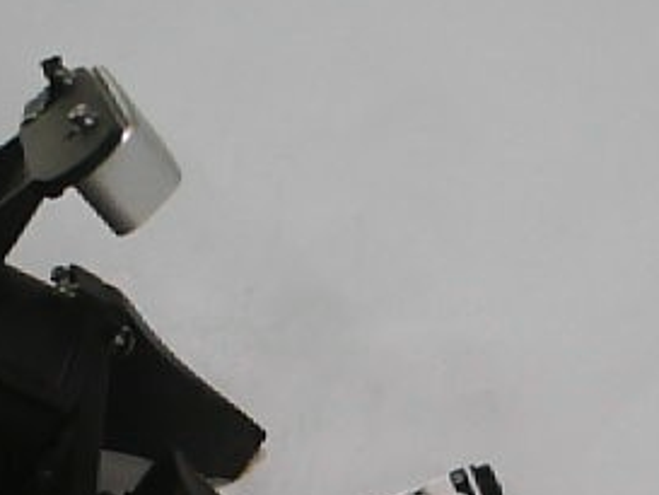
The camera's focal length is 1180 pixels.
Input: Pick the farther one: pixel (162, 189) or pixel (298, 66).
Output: Pixel (298, 66)
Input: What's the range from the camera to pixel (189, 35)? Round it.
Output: About 23 in
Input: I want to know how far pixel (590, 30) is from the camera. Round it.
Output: About 19 in
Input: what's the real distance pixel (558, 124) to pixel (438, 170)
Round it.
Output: About 2 in
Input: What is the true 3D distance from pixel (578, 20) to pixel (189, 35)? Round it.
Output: About 8 in
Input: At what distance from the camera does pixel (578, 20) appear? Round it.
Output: About 19 in
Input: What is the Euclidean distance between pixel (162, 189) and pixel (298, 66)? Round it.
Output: About 9 in
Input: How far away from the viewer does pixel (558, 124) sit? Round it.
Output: About 18 in
